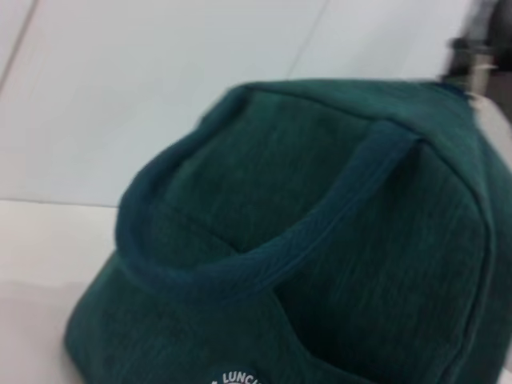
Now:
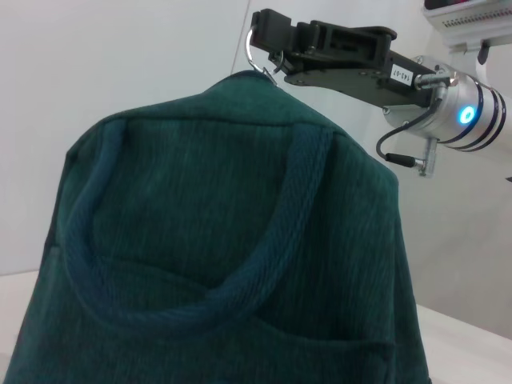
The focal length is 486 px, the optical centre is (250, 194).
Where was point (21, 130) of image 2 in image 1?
[88, 64]
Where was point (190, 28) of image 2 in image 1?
out of view
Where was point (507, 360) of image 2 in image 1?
out of view
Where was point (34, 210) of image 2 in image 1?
[82, 146]
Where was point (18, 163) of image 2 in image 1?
[78, 97]
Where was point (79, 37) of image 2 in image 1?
out of view
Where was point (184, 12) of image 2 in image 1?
out of view
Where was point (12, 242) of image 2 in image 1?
[56, 173]
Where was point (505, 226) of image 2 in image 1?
out of view
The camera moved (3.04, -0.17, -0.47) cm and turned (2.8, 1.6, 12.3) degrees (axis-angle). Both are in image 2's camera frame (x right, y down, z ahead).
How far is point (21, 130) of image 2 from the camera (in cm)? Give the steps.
Match in image 1: (88, 64)
Lens distortion: small
Without the rotation = (88, 64) rotated by (-2.8, -1.6, -12.3) degrees = (53, 127)
Disparity in x = 53 - 21 = 32 px
Pixels from centre = 53 - 250 = -197 px
Depth = (focal length * move right - pixels from centre * move ahead) / disparity = (486 * 3.04 - (-197) * (-0.47)) / 32 = (1477.44 - 92.59) / 32 = 1384.85 / 32 = 43.3 cm
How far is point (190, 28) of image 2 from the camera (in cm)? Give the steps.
Match in image 1: out of view, so can't triangulate
Depth ~ 58.4 cm
